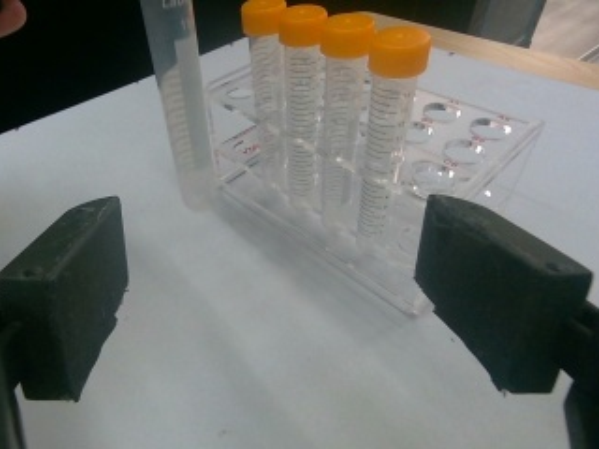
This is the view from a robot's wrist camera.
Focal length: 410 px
**What's the orange cap seen at x=401, y=42's width? Measure in mm.**
About 19 millimetres.

**camera to the orange cap seen at x=401, y=42 distance pls
Measure in mm.**
Maybe 141 millimetres.

